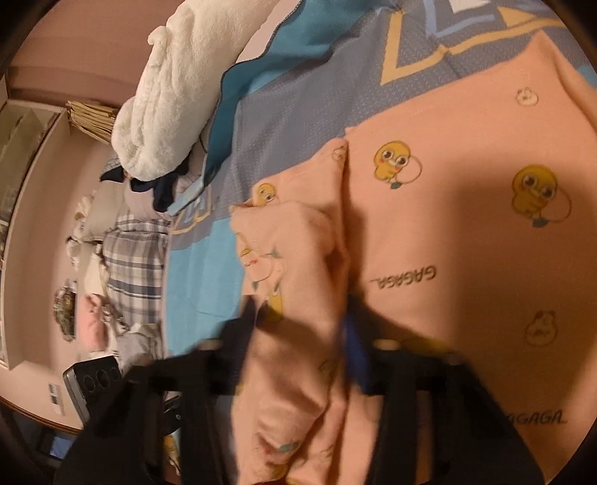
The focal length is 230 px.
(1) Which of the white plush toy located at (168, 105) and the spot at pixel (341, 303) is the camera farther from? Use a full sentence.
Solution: Out of the white plush toy located at (168, 105) and the spot at pixel (341, 303), the one further from the camera is the white plush toy located at (168, 105).
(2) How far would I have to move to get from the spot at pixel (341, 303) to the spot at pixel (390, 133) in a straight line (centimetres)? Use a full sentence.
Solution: Measured in 3D, the distance from the spot at pixel (341, 303) to the spot at pixel (390, 133) is 10 cm.
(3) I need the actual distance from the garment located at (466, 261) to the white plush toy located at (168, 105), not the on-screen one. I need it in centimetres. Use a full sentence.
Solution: The straight-line distance between the garment located at (466, 261) and the white plush toy located at (168, 105) is 38 cm.
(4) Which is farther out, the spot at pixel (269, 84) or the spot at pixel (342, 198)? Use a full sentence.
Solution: Between the spot at pixel (269, 84) and the spot at pixel (342, 198), the more distant from the lens is the spot at pixel (269, 84).
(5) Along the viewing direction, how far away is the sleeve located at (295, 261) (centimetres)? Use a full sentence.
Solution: The sleeve located at (295, 261) appears at a camera distance of 11 cm.
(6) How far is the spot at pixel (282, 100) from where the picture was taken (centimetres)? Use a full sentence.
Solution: The z-distance from the camera to the spot at pixel (282, 100) is 22 cm.
